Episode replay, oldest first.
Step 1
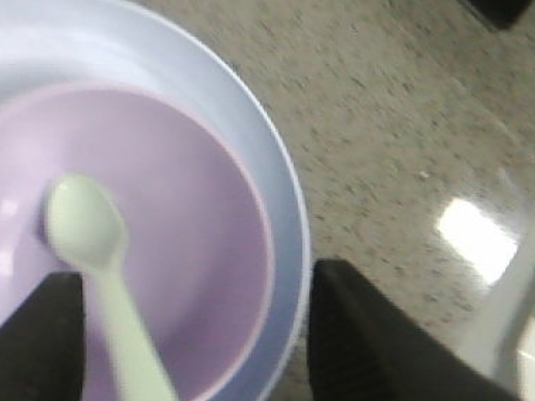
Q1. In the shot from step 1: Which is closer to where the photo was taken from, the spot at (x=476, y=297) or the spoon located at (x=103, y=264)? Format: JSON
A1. {"value": "spoon located at (x=103, y=264)"}

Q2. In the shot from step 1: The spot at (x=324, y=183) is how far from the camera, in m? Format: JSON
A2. {"value_m": 0.368}

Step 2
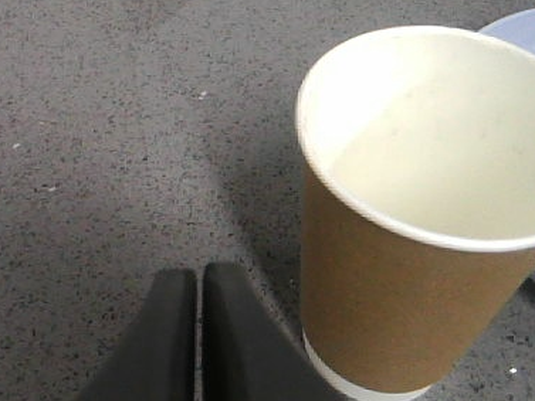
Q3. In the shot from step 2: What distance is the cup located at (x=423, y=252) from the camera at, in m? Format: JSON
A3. {"value_m": 0.188}

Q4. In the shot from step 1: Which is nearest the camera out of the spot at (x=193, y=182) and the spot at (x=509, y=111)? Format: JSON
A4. {"value": "spot at (x=193, y=182)"}

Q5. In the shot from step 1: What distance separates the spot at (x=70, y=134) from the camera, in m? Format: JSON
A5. {"value_m": 0.286}

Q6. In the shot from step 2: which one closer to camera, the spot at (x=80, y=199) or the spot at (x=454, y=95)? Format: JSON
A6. {"value": "spot at (x=454, y=95)"}

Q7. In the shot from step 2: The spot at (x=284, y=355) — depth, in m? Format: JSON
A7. {"value_m": 0.090}

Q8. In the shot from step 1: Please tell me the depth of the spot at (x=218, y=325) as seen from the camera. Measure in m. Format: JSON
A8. {"value_m": 0.287}

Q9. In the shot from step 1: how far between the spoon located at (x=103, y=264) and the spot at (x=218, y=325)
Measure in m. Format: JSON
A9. {"value_m": 0.053}

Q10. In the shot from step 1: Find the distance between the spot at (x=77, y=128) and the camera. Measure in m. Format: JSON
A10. {"value_m": 0.286}

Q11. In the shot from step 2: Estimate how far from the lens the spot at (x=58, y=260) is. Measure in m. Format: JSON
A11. {"value_m": 0.313}

